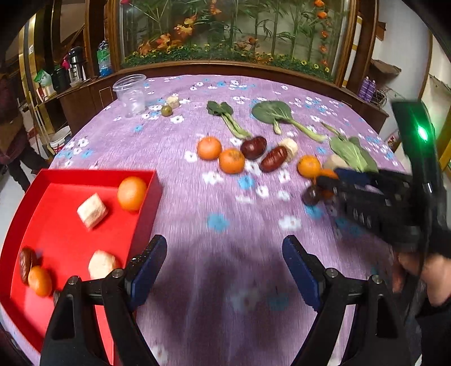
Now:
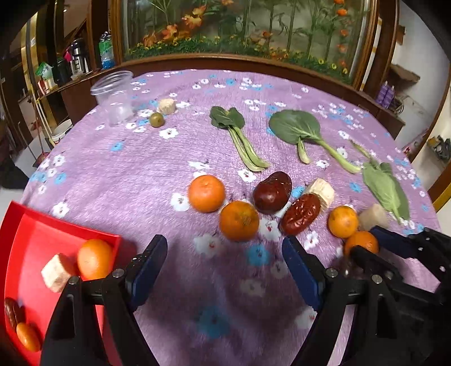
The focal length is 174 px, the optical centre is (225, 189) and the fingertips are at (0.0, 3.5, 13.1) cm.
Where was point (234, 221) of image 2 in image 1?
[228, 157]
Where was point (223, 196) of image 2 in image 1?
[220, 149]
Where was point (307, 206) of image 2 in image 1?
[277, 150]
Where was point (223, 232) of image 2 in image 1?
[221, 169]
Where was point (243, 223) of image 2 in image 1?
[234, 158]
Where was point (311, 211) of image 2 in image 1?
[280, 153]
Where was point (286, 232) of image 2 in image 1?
[264, 169]
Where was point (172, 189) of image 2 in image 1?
[185, 149]
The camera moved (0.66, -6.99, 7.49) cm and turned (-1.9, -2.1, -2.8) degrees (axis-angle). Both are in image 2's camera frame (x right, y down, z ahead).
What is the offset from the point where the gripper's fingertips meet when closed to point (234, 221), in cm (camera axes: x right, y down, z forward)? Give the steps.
In image 1: (228, 157)
Lens distortion: small
Without the rotation = (228, 157) rotated by (1.9, 2.1, 2.8) degrees = (236, 151)
Shift in y = 151 - 221 = -70 px
Pixels from centre = 151 - 189 = -38 px
Depth = (focal length · move down - pixels from centre · move ahead) / shift = (174 · (-6.99) - (-38) · 7.49) / (-70) = (-1216.26 - (-284.62)) / (-70) = -931.64 / (-70) = 13.3 cm
Right of the camera = (x - centre x) · depth / focal length = (234 - 225) · 13.3 / 174 = 0.7 cm
Down from the camera = (y - centre y) · depth / focal length = (221 - 189) · 13.3 / 174 = 2.4 cm
From the fingertips = (right, down, depth) - fingertips = (0.7, 2.4, 13.3) - (0.0, 3.5, 13.1) = (0.7, -1.1, 0.2) cm
Between the fingers? maybe
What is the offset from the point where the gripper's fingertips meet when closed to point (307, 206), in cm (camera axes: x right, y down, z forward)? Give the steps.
In image 1: (277, 150)
Lens distortion: too large to triangulate
Depth ≈ 13.9 cm
Right of the camera ≈ 7.2 cm
Down from the camera ≈ 1.5 cm
From the fingertips = (right, down, depth) - fingertips = (7.2, 1.5, 13.9) - (0.0, 3.5, 13.1) = (7.2, -2.0, 0.8) cm
Between the fingers? no
